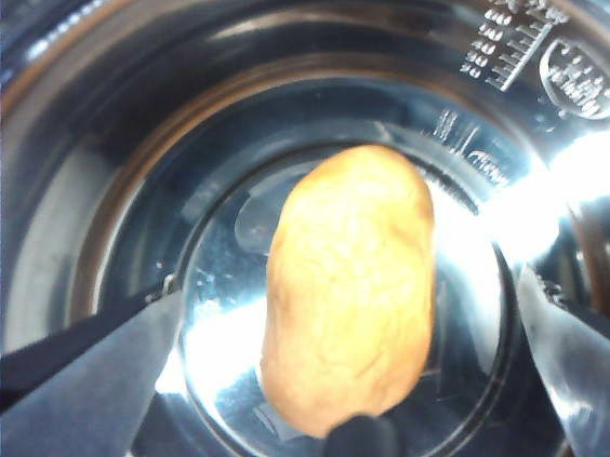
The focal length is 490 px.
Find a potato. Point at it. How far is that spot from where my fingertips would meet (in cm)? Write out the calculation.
Where the fingertips would meet: at (354, 290), depth: about 13.4 cm
Potato: at (352, 263), depth: about 12.8 cm
Ahead = object depth - fingertip depth = 12.8 - 13.4 = -0.6 cm
Right of the fingertips: about -0.1 cm
Down from the fingertips: about -0.8 cm
Distance = sqrt(ahead^2 + right^2 + down^2) = sqrt((-0.6)^2 + (-0.1)^2 + (-0.8)^2) = 1.0 cm
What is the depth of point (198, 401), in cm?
18.8
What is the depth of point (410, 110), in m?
0.190
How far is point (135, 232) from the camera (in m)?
0.179
